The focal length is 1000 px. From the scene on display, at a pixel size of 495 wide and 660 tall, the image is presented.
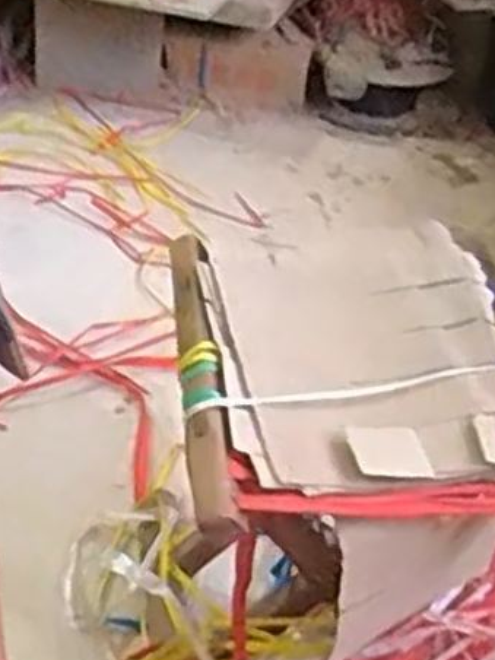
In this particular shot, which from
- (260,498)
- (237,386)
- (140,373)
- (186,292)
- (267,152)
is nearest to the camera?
(260,498)

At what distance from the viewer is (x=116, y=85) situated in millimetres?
1687

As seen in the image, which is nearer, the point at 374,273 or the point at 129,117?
the point at 374,273

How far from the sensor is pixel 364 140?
161.8cm

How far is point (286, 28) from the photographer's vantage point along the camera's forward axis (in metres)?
1.641

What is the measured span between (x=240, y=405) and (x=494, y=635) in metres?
0.249

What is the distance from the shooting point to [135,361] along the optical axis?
3.658ft

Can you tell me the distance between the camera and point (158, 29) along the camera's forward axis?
1.629 meters

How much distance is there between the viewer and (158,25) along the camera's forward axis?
5.325ft

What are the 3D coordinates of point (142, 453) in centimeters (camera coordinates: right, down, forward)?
(-11.3, 13.1, 106.5)

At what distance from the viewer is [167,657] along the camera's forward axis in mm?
806

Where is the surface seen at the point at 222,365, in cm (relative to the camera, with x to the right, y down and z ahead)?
(-1.7, 2.4, 67.3)

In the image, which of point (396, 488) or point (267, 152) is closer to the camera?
point (396, 488)

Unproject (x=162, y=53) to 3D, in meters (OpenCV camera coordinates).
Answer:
(-0.142, -0.464, 1.644)

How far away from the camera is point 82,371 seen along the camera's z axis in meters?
1.118

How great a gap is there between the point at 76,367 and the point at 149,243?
0.835 ft

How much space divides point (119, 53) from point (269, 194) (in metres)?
0.375

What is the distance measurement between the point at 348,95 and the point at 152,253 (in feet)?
1.702

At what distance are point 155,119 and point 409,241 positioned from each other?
0.964 metres

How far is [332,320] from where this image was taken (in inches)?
28.69

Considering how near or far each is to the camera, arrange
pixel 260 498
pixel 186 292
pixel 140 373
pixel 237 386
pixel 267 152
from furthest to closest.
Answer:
pixel 267 152 → pixel 140 373 → pixel 186 292 → pixel 237 386 → pixel 260 498

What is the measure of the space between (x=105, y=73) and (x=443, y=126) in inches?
22.63

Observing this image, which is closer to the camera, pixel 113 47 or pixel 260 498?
pixel 260 498
